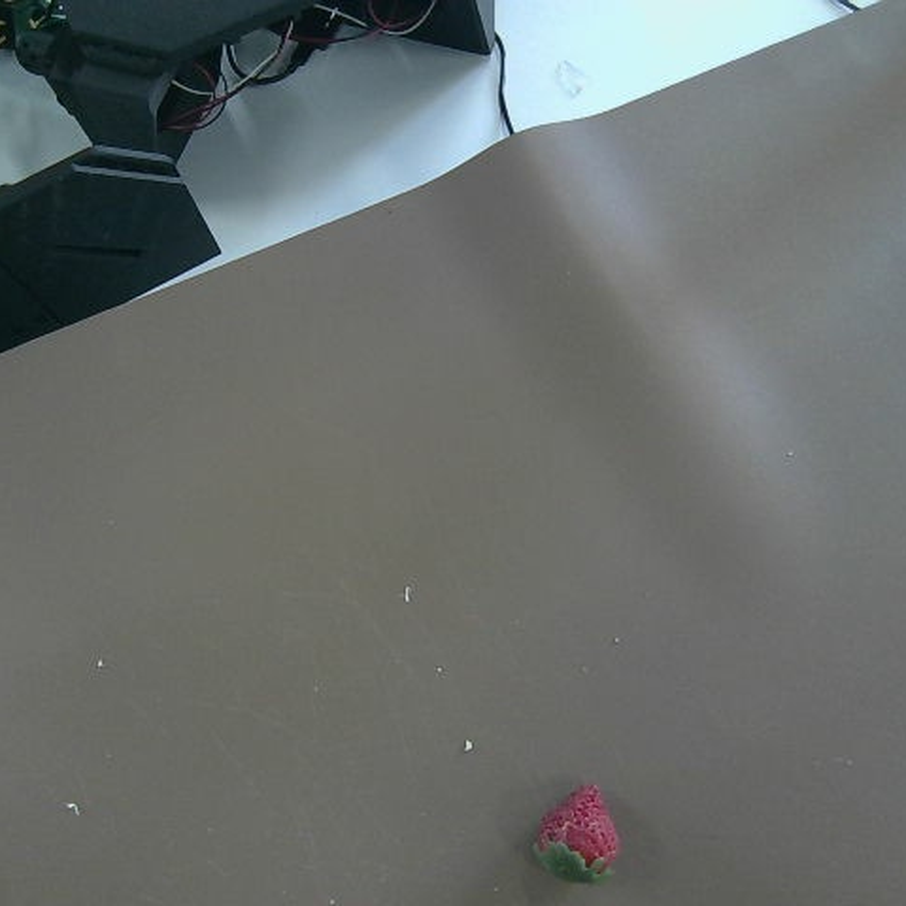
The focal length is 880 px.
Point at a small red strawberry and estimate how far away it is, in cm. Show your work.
Position in the image: (580, 835)
Opposite edges: (536, 859), (612, 821)
Apparent size = √((612 - 536)² + (859 - 821)²) = 85 px
Real size ≈ 3.4 cm
Distance from the camera = focal length · real size / apparent size = 880 · 3.4 / 85 = 35.2 cm
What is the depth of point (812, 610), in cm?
38.8
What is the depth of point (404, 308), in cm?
45.0
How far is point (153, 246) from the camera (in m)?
0.51
